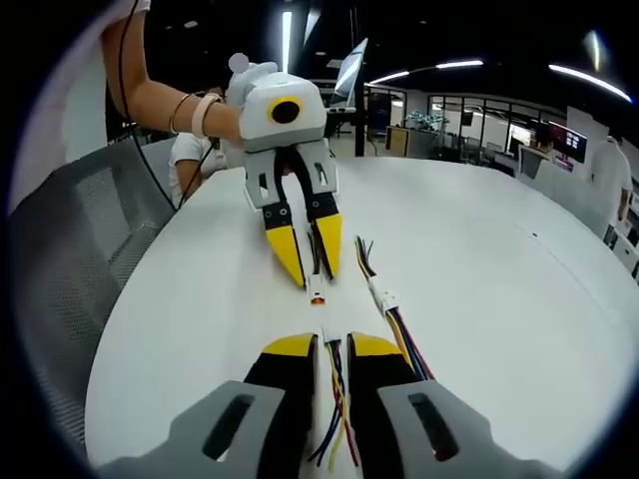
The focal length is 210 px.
- The spot at pixel (331,274): more than 32 cm from the lens or not?
- No
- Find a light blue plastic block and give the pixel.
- I don't see any light blue plastic block in this image.
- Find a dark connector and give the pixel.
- I can't answer that: there isn't a dark connector in the photo.
- the depth at the spot at pixel (340,118)? In centimetres, please.
- 53.3 cm from the camera.
- What's the distance from my viewpoint to the small connector near (317,295)? In centimetres, please.
- Estimated at 15.2 cm.
